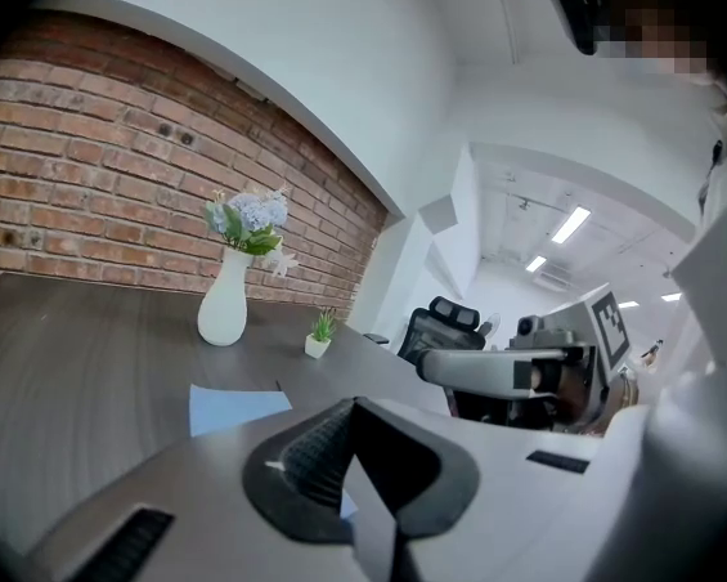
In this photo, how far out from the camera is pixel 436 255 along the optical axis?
2039 mm

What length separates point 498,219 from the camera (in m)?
3.370

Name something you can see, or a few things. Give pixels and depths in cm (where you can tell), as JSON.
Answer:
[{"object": "brick wall", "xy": [94, 184]}, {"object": "book", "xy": [232, 406], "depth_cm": 21.2}]

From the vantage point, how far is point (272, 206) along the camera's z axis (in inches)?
11.31

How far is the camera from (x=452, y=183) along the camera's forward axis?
3.428 feet

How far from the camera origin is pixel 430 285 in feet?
8.872

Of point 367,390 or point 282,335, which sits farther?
point 282,335

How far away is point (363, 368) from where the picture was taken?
51.4 cm

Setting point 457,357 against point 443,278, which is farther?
point 443,278

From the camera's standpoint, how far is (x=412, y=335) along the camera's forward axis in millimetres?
1314

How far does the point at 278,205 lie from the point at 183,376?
321 mm

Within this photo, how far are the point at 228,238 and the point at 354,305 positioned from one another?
3.315 feet

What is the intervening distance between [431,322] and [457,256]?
5.742 ft

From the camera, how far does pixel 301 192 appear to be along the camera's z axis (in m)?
0.728

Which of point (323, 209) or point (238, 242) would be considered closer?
point (238, 242)

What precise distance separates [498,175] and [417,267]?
2.333m

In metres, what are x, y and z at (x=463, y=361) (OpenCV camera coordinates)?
(0.066, 0.045, 0.115)

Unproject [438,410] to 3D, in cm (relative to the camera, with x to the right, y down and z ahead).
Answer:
(19.5, 30.0, 42.7)
